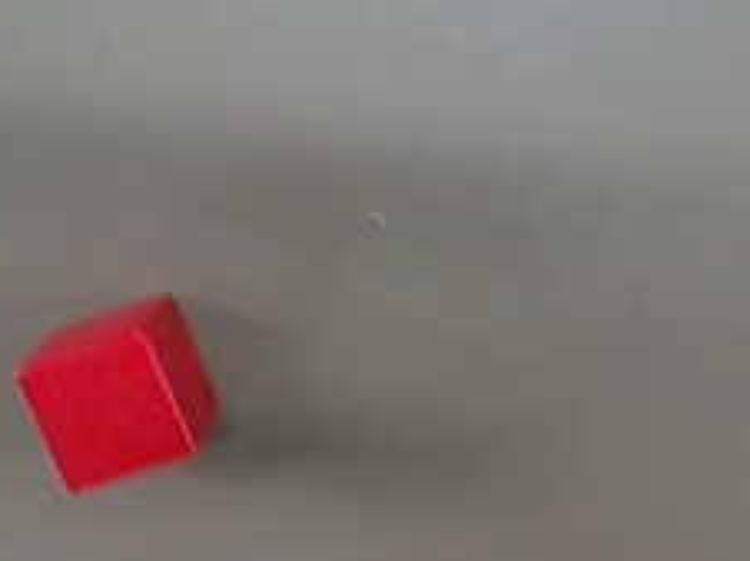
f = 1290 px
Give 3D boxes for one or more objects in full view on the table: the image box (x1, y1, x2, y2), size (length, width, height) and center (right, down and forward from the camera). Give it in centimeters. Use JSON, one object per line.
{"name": "red cube", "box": [17, 295, 219, 495], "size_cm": [5.5, 5.3, 5.0], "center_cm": [-8.7, 3.4, 45.8]}

